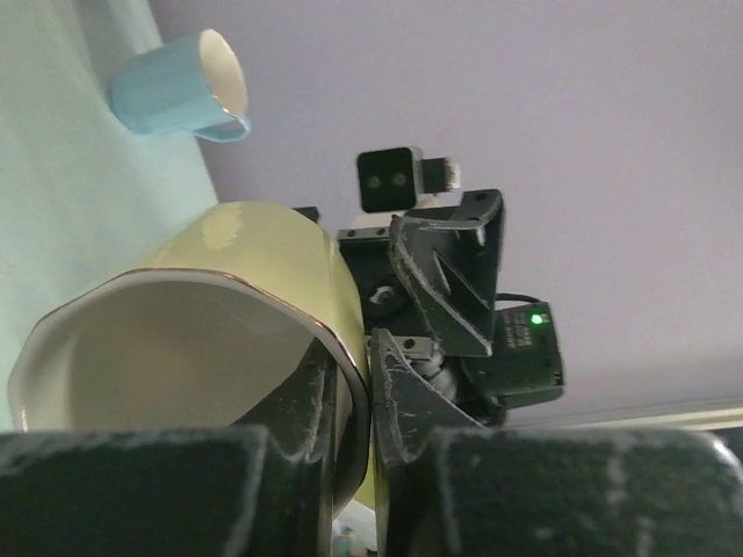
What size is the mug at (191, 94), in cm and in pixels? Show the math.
True span: about 12.7 cm
Edge pixels: (120, 120), (243, 77)
Span in the image = sqrt((243 - 120)^2 + (120 - 77)^2) = 130 px
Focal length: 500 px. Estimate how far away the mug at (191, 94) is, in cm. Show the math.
Distance = focal length * true span / span in the image = 500 * 12.7 / 130 = 48.8 cm
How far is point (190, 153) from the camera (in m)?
0.60
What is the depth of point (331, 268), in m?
0.14
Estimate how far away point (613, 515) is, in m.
0.03
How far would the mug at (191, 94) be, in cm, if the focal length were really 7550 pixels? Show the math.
Distance = focal length * true span / span in the image = 7550 * 12.7 / 130 = 737.6 cm
